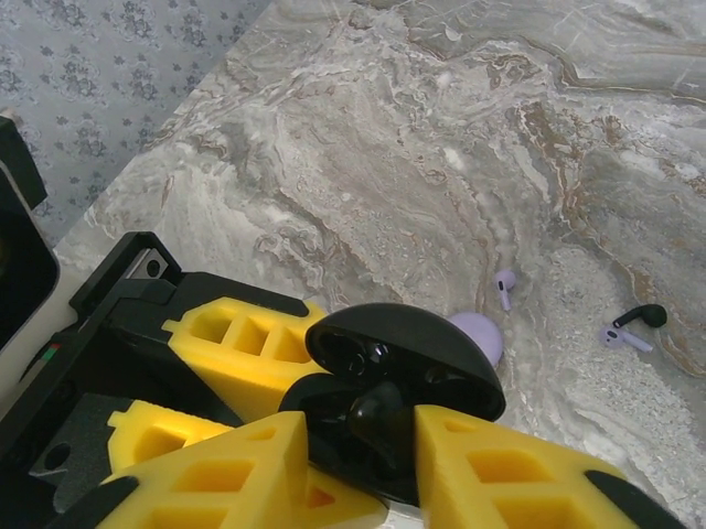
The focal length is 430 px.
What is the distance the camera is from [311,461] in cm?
10.4

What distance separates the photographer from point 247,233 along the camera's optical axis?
47.6 cm

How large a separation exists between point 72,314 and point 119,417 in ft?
0.158

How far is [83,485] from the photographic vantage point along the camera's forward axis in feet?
0.307

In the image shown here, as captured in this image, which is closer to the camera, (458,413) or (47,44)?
(458,413)

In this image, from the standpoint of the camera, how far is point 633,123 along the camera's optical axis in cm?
36.8

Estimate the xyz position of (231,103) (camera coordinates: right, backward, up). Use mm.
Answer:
(-172, -594, 223)

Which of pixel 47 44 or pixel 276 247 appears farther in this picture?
pixel 47 44

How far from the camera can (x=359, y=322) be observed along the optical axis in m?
0.102

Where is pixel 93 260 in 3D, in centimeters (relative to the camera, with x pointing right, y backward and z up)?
(-33.9, -55.3, 0.4)

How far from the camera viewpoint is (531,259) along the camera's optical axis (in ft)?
1.150

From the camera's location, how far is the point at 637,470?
268 millimetres

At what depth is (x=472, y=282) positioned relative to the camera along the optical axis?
0.360 m

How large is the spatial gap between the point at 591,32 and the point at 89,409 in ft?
1.685

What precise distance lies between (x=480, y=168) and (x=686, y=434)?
25.7 cm

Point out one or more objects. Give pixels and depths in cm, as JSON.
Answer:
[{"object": "pale lavender case", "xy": [481, 331], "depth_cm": 32.1}]

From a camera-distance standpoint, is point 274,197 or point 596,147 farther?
point 274,197

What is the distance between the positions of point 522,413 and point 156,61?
67.5 centimetres
